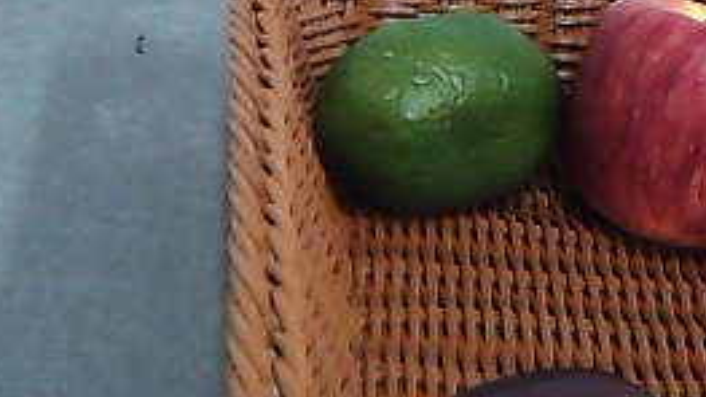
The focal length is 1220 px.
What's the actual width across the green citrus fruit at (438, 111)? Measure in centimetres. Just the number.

7.4

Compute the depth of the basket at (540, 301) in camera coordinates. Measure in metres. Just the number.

0.341

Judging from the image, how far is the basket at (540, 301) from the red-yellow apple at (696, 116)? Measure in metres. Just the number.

0.066

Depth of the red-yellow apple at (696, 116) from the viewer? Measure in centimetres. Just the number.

33.3

